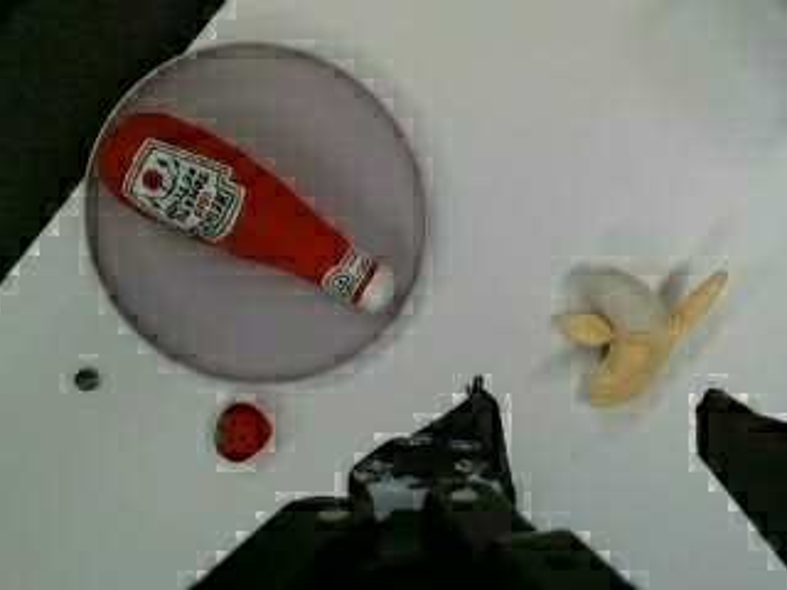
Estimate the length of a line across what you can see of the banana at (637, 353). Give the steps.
True size ≈ 8.9 cm
Edges: (636, 396), (641, 280)
Size in the image = √((641 − 636)² + (396 − 280)²) = 116 px
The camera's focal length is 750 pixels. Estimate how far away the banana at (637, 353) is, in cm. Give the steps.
Depth = focal length × true size ÷ size in the image = 750 × 8.9 ÷ 116 = 57.5 cm
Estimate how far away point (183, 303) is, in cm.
56.5
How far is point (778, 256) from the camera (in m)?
0.595
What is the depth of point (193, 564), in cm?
56.6
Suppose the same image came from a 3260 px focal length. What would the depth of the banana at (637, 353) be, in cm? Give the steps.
Depth = focal length × true size ÷ size in the image = 3260 × 8.9 ÷ 116 = 250.1 cm
